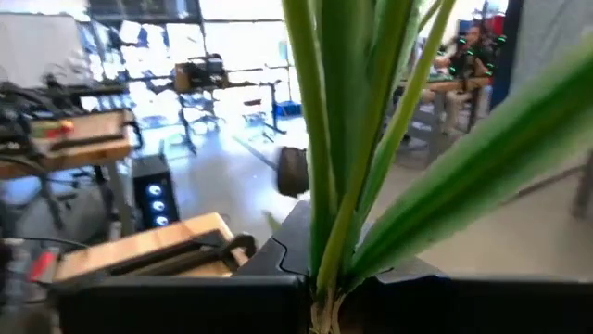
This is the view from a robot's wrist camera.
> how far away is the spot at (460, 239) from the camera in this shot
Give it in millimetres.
Approximately 1928mm.
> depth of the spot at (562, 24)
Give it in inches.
Approximately 141.8in.
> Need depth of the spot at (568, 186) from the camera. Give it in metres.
Approximately 2.466m.
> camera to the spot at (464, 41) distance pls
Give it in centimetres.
Approximately 336.7cm.
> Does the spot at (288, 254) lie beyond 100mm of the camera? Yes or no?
No.
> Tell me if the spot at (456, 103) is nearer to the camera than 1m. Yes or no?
No.
